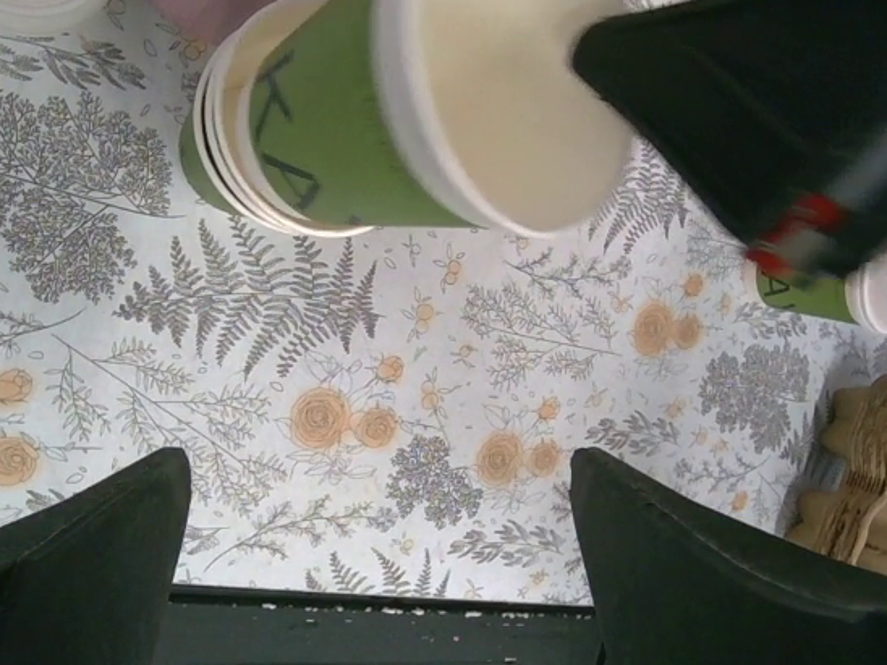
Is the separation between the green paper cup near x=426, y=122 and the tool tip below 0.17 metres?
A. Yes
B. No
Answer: A
